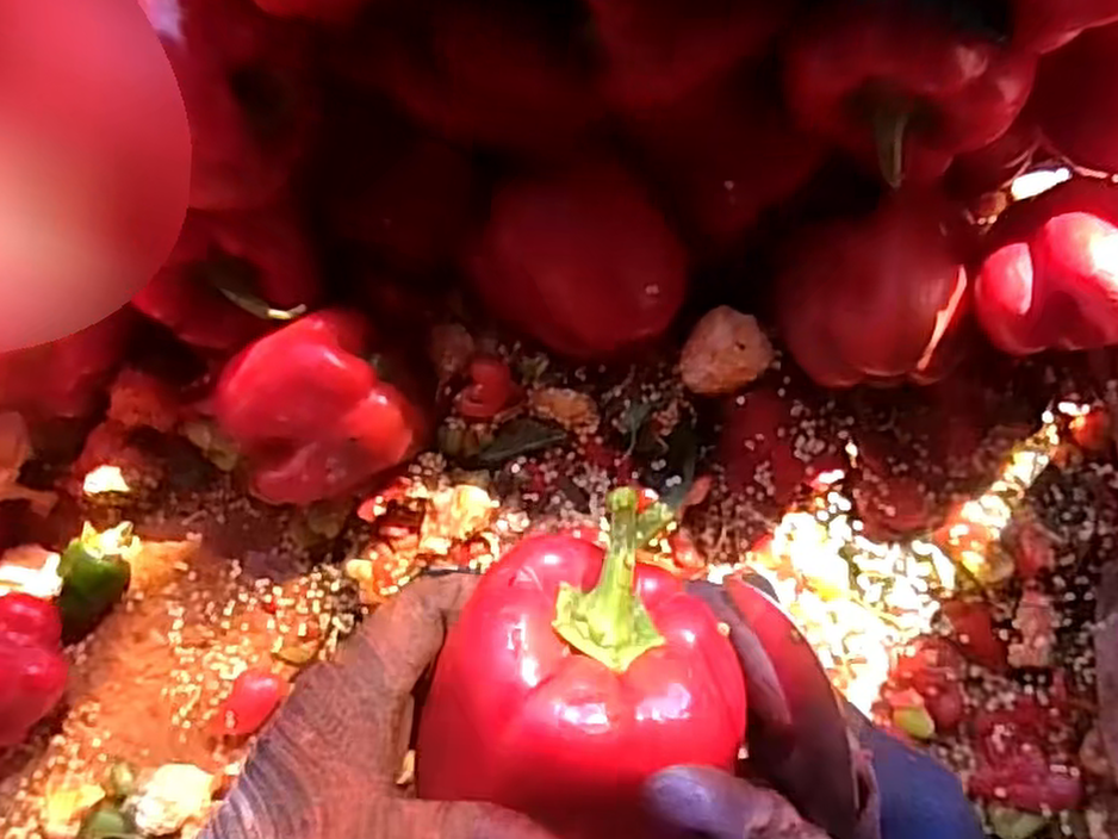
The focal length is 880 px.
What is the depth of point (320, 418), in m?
0.41
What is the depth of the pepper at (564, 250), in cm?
42.2
